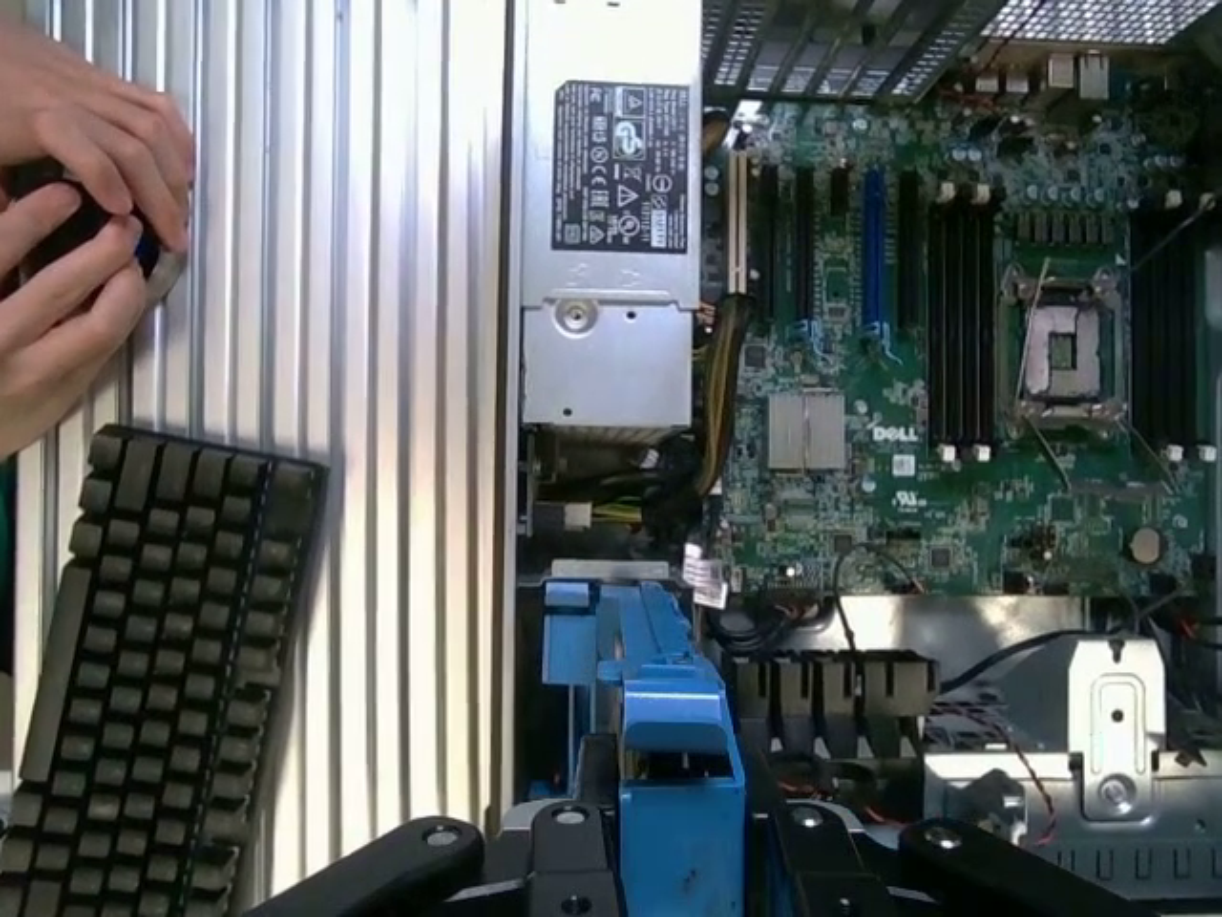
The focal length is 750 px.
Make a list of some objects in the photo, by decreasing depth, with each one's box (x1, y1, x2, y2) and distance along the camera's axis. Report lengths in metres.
1. green motherboard: [705, 99, 1216, 596]; 0.427 m
2. black keyboard: [0, 426, 325, 917]; 0.390 m

